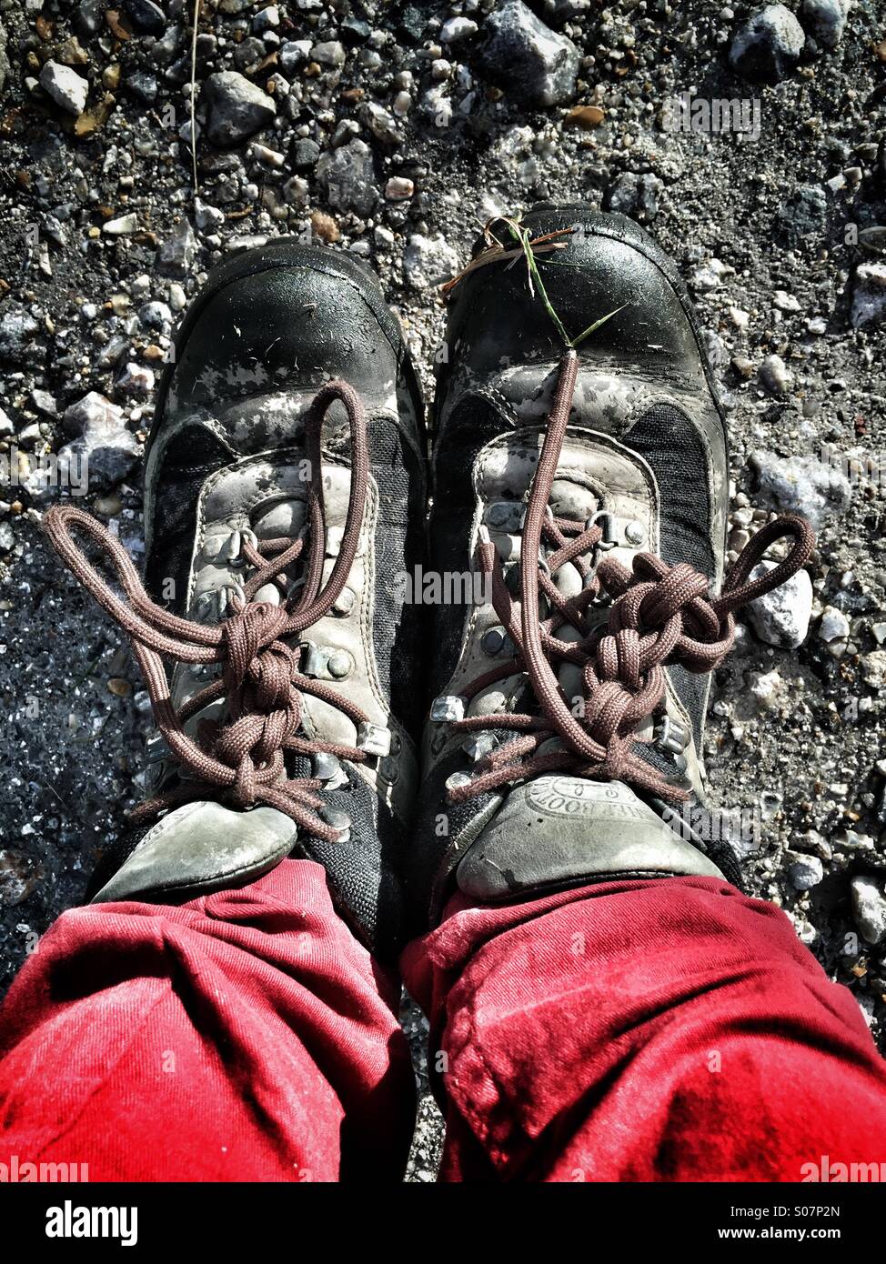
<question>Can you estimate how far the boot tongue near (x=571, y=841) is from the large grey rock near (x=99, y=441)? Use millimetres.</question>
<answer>The distance from the large grey rock near (x=99, y=441) to the boot tongue near (x=571, y=841) is 297 millimetres.</answer>
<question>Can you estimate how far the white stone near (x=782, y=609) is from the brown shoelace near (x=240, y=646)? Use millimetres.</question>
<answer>The distance from the brown shoelace near (x=240, y=646) to the white stone near (x=782, y=609) is 234 millimetres.</answer>
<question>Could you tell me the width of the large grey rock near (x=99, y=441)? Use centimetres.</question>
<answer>For the large grey rock near (x=99, y=441), the width is 3.3 centimetres.</answer>
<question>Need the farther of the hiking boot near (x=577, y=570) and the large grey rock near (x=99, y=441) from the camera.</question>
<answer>As for the hiking boot near (x=577, y=570) and the large grey rock near (x=99, y=441), the farther away is the large grey rock.</answer>
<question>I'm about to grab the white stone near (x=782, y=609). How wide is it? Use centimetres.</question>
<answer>Width-wise, the white stone near (x=782, y=609) comes in at 2.7 centimetres.</answer>
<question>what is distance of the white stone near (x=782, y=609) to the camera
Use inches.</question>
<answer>From the lens, the white stone near (x=782, y=609) is about 22.0 inches away.</answer>
